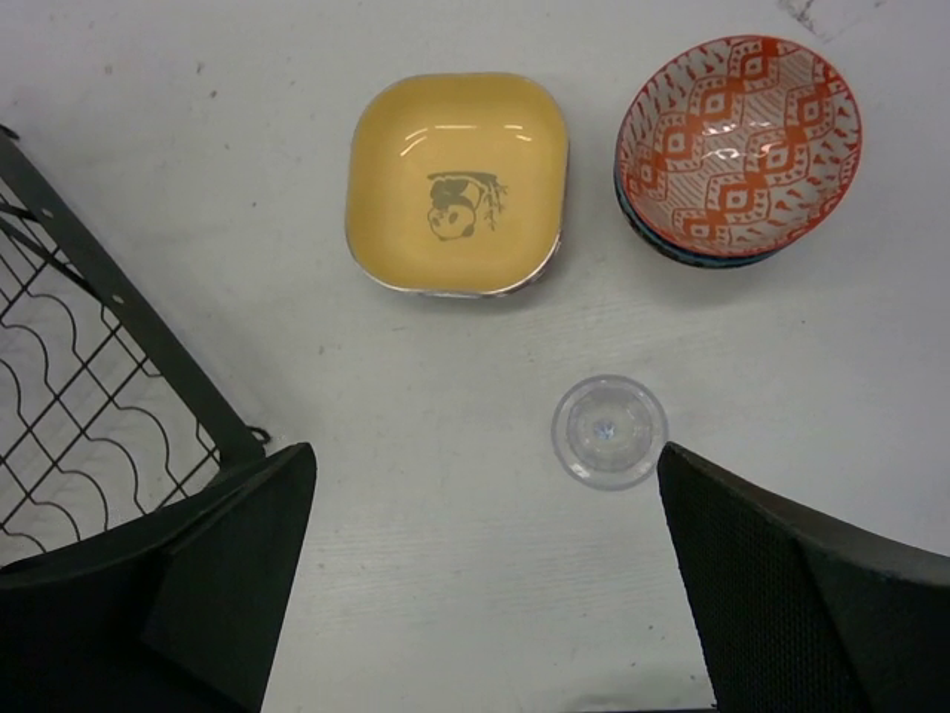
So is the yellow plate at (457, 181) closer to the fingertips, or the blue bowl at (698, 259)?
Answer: the blue bowl
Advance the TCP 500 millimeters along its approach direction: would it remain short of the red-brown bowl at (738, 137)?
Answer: no
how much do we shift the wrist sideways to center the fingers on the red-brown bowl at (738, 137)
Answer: right: 147 millimeters
